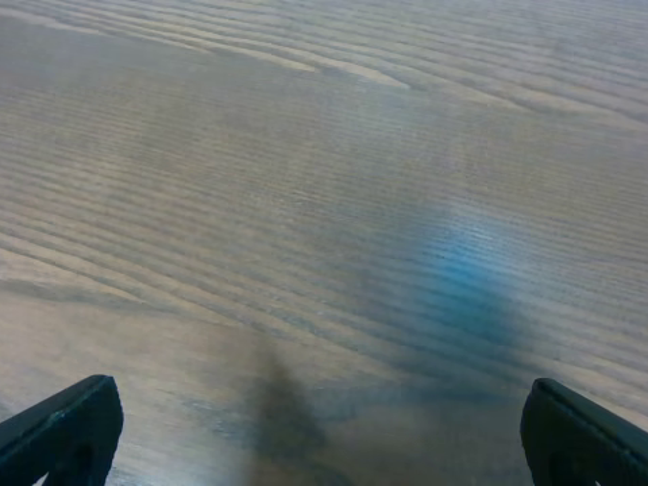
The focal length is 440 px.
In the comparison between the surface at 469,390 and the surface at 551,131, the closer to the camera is the surface at 469,390.
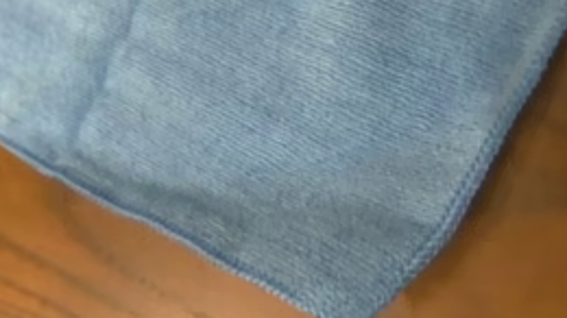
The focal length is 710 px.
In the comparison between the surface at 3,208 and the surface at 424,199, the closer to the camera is the surface at 424,199.
